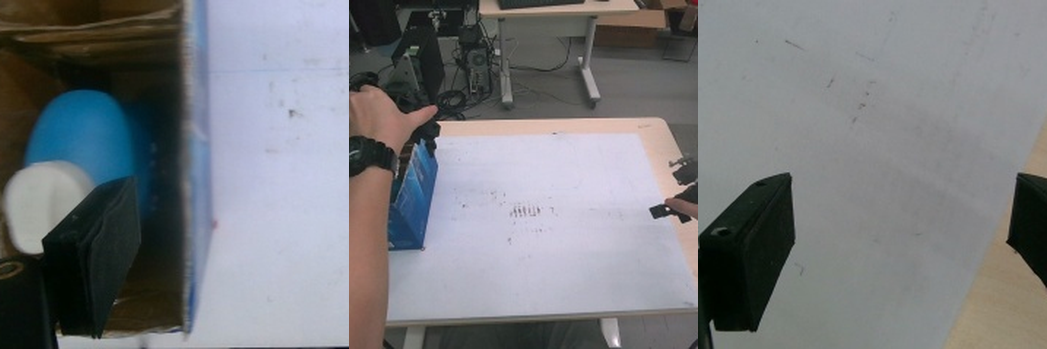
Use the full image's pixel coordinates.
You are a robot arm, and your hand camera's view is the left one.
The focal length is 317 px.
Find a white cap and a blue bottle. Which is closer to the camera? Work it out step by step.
White cap: at (41, 198), depth ≈ 11.7 cm
Blue bottle: at (83, 134), depth ≈ 14.6 cm
Compare the depths: 11.7 < 14.6
Closer: white cap
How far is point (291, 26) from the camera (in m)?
0.289
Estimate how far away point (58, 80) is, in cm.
20.8
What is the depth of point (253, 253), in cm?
33.1
